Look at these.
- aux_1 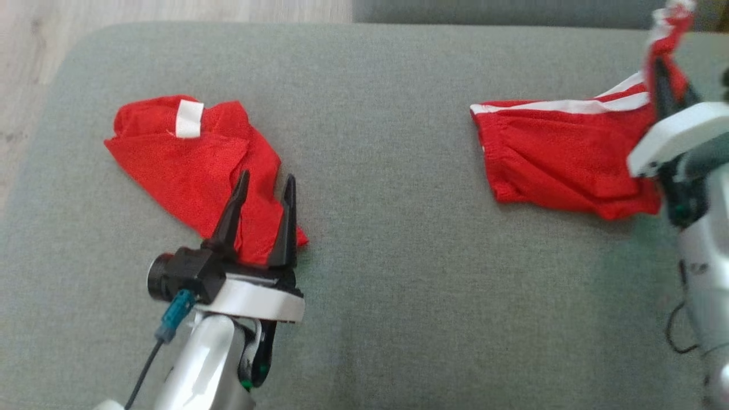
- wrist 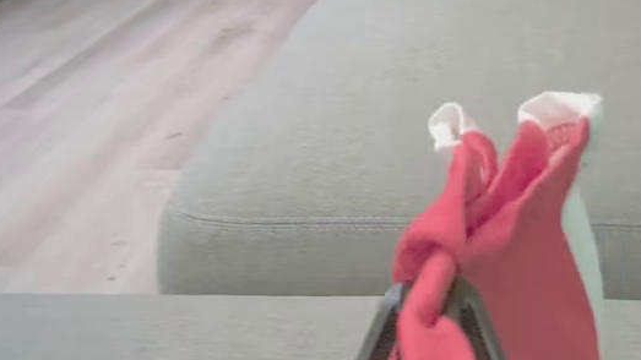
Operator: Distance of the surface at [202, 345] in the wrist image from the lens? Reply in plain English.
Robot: The distance between the lens and the surface at [202, 345] in the wrist image is 12.4 inches.
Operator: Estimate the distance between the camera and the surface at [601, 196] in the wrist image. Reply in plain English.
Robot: Measured from the camera, the surface at [601, 196] in the wrist image is 16.3 inches away.
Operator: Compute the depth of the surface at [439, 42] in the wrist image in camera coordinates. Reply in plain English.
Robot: From where the picture was taken, the surface at [439, 42] in the wrist image is about 25.2 inches away.
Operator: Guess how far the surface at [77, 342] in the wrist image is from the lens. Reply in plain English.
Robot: As far as I can tell, the surface at [77, 342] in the wrist image is 13.3 inches from the camera.
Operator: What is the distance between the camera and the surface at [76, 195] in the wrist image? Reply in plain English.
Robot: The surface at [76, 195] in the wrist image sits 49.7 inches from the camera.
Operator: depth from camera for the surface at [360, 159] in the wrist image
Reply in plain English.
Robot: The camera is separated from the surface at [360, 159] in the wrist image by 19.5 inches.
